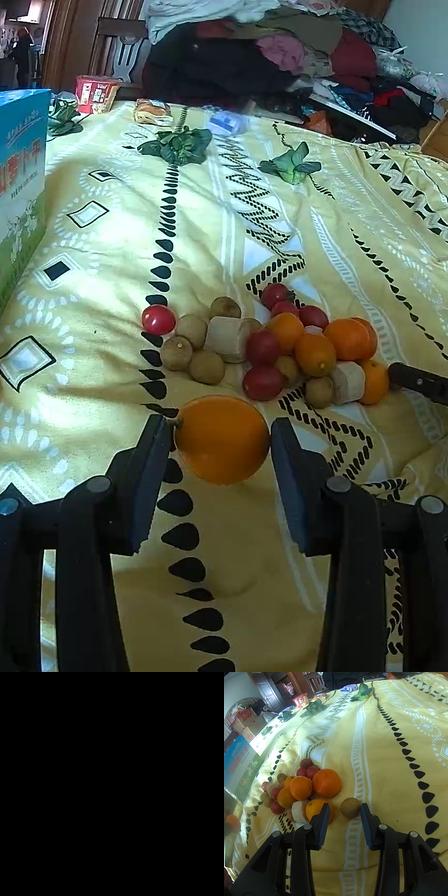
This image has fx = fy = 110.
Which is nearer to the camera, would you say: the big orange at (327, 785) or the surface at (372, 860)?
A) the surface at (372, 860) B) the big orange at (327, 785)
-> A)
How far back from the lens is the lone brown longan at (349, 807)?
A) 4.6 centimeters B) 12.0 centimeters C) 19.3 centimeters D) 7.4 centimeters
-> B)
Quick check: how far is the lone brown longan at (349, 807) from the big orange at (327, 785)?
A) 2.6 centimeters B) 1.6 centimeters C) 4.2 centimeters
-> C)
is the surface at (428, 761) further away than 9 centimeters from cam
A) Yes B) No
-> A)
